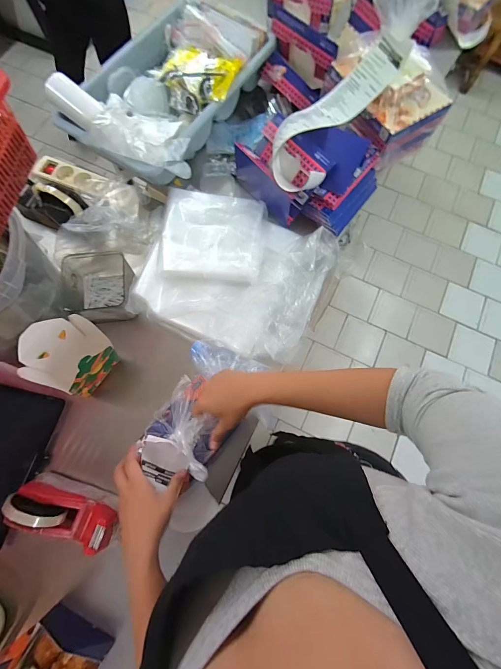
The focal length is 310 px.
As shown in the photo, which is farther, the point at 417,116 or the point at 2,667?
the point at 417,116

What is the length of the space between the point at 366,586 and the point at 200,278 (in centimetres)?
56.6

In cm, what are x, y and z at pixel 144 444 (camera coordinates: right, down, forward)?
(-17.4, 18.1, 51.5)

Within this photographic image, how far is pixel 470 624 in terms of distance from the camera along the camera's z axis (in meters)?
0.137

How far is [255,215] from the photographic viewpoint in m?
0.686

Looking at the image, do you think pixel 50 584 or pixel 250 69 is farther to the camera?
pixel 250 69

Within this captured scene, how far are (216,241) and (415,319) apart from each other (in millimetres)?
1305

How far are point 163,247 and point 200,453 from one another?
415mm

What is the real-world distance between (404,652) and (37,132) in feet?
8.593

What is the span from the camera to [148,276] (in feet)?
2.059

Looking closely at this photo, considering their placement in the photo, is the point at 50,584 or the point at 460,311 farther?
the point at 460,311

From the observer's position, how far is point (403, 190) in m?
1.879

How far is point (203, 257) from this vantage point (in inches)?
25.60

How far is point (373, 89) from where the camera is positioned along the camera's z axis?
2.163 feet

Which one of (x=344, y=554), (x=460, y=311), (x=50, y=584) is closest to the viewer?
(x=344, y=554)

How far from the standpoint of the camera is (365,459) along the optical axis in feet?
1.667

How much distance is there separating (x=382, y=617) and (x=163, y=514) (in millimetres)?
333

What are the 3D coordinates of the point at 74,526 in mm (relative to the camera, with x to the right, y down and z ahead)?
(-269, 293, 479)

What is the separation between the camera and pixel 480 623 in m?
0.136

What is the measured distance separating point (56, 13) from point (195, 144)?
6.072 ft

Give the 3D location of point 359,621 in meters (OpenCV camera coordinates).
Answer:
(0.057, 0.149, 0.163)

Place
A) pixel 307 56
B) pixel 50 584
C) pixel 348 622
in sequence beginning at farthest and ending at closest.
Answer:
pixel 307 56 → pixel 50 584 → pixel 348 622

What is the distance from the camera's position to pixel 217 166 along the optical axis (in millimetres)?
718
